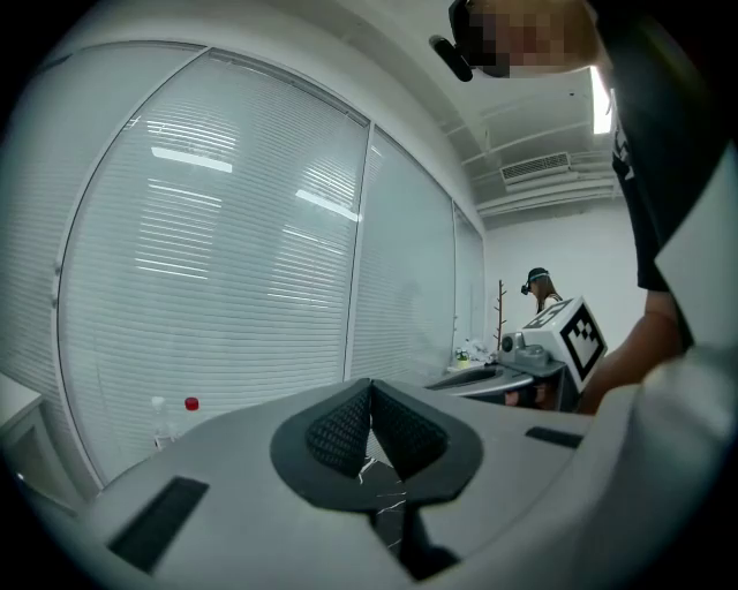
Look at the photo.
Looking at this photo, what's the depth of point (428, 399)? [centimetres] about 7.6 centimetres
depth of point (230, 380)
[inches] about 17.7 inches
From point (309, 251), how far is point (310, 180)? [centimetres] about 32.4 centimetres
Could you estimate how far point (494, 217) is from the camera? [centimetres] about 234.6 centimetres
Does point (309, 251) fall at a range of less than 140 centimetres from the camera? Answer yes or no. yes
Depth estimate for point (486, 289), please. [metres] about 2.215 metres
